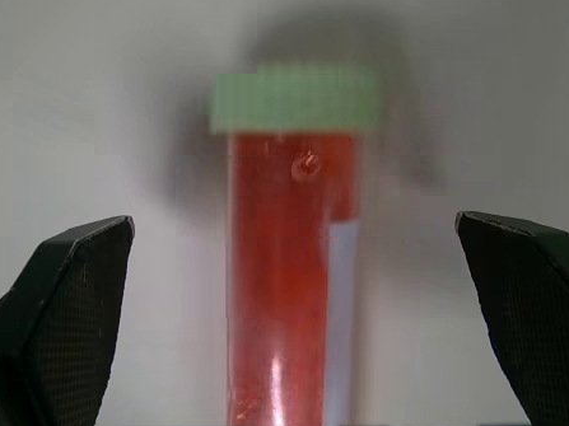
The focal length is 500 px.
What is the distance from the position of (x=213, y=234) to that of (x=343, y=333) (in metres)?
0.039

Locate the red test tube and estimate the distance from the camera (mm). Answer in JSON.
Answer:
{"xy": [294, 274], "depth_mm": 99}

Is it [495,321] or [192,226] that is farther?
[192,226]

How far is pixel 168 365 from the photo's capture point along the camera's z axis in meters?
0.125

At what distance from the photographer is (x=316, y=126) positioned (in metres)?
0.099

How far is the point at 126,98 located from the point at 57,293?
0.066 meters

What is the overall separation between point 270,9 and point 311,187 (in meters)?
0.045

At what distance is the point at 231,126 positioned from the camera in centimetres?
10.2

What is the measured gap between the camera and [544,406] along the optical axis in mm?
77

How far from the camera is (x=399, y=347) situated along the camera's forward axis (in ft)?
0.385

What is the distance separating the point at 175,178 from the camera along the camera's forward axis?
122mm

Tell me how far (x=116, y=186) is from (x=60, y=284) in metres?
0.058

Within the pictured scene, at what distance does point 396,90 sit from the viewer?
11.7 centimetres

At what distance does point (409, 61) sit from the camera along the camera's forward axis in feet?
0.381

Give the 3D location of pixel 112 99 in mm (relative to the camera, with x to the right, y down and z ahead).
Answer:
(-42, -28, 120)

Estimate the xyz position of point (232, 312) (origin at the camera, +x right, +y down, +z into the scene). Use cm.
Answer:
(-1.1, 2.1, 10.8)
